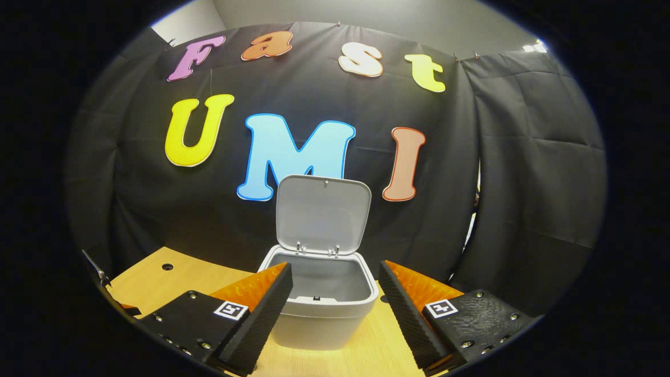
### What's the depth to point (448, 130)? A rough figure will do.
About 0.59 m

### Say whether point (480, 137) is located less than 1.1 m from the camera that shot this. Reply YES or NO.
YES

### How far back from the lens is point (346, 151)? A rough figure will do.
About 0.55 m

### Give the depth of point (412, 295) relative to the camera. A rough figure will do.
About 0.09 m

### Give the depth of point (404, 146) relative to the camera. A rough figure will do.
About 0.58 m

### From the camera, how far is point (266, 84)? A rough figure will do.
About 0.48 m

